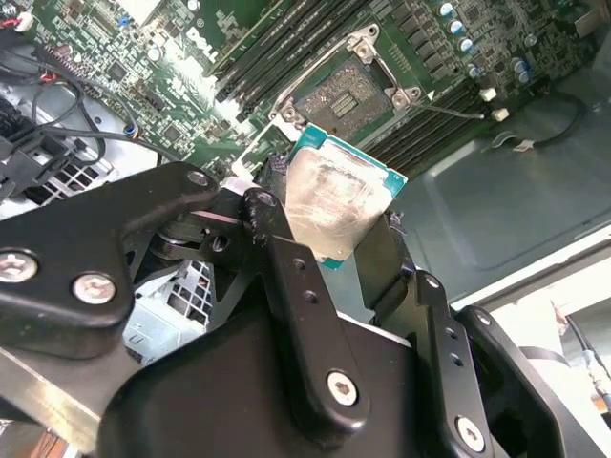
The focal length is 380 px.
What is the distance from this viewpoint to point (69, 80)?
27.9cm

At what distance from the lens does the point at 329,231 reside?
6.02 inches

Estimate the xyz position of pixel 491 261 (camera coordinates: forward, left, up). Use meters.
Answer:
(0.221, -0.110, -0.020)

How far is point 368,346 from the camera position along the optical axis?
84 mm

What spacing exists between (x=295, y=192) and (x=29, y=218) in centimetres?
9.1

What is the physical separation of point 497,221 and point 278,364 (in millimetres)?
216

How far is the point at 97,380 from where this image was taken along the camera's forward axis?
2.26 inches

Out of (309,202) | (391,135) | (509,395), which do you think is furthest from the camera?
(391,135)

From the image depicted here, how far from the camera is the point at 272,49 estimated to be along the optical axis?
0.880ft

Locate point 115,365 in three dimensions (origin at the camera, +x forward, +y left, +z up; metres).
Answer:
(0.060, 0.030, -0.022)

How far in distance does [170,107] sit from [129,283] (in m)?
0.265

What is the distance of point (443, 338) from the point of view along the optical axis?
0.296ft

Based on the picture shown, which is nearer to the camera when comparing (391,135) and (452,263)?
(452,263)

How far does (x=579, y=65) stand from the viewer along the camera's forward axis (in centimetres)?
27.5

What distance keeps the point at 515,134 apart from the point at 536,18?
0.253 ft

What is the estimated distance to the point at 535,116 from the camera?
0.276 meters

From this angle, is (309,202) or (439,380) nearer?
(439,380)

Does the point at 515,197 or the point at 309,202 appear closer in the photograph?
the point at 309,202

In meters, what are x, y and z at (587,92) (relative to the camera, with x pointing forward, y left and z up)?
(0.248, -0.188, 0.090)

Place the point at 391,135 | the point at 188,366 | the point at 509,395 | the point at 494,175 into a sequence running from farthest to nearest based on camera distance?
the point at 391,135
the point at 494,175
the point at 509,395
the point at 188,366

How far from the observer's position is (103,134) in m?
0.295

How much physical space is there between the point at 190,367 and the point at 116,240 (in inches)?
1.13

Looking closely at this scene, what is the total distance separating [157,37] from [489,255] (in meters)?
0.266
